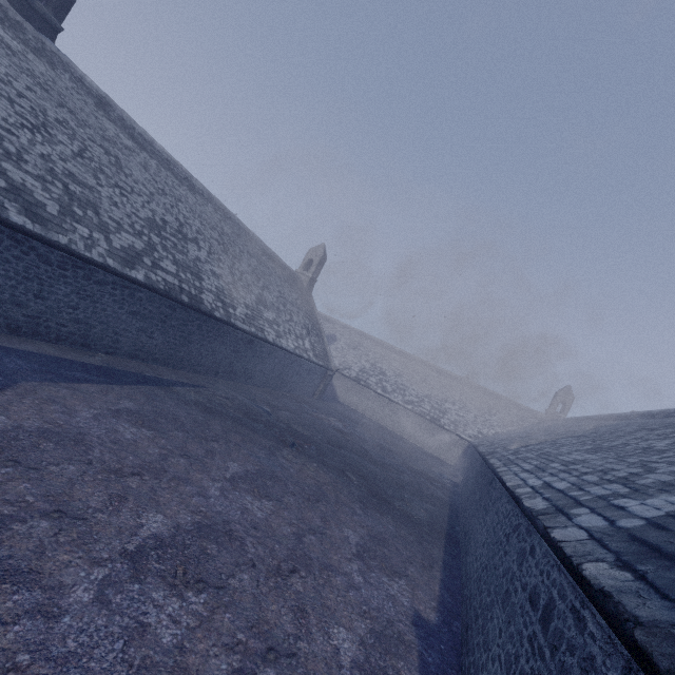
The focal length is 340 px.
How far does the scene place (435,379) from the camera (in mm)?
40062

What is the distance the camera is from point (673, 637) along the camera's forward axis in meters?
2.00

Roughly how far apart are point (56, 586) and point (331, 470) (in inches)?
366

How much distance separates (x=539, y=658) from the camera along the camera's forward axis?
136 inches

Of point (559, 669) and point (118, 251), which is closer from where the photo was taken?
point (559, 669)

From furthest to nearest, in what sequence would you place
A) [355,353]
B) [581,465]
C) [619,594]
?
[355,353], [581,465], [619,594]

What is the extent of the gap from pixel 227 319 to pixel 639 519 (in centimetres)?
1553

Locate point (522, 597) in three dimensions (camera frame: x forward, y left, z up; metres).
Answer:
(4.55, -2.49, -3.50)

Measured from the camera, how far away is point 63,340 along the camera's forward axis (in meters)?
10.7

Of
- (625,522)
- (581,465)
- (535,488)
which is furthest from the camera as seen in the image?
(581,465)

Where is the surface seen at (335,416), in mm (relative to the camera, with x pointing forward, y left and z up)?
(25578, 120, -5955)

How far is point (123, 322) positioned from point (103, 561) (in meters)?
9.83

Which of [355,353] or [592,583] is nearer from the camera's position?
[592,583]

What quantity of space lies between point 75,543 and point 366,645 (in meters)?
4.30

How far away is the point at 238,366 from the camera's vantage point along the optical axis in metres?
18.7

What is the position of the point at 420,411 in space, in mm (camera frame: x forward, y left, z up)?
(35156, -8624, -7745)

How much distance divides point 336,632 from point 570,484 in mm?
4829

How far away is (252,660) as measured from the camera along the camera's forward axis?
12.9ft

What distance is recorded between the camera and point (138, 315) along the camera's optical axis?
1250 centimetres

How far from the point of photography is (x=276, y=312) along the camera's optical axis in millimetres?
22672

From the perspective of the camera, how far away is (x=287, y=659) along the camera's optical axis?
4156mm

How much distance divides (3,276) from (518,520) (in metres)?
13.4

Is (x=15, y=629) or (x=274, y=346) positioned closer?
(x=15, y=629)
